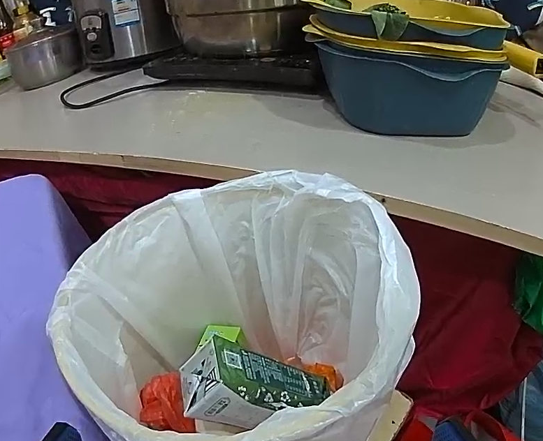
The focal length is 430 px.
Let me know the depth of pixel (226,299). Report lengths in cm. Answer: 42.7 centimetres
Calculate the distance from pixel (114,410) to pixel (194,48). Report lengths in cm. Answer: 55.0 centimetres
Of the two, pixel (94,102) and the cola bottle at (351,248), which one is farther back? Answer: I don't see any cola bottle in this image.
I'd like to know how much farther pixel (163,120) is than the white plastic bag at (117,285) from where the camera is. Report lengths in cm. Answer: 19.0 centimetres
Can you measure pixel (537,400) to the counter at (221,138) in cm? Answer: 57.2 centimetres
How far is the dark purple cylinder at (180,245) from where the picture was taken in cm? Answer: I don't see the dark purple cylinder anywhere in the frame.
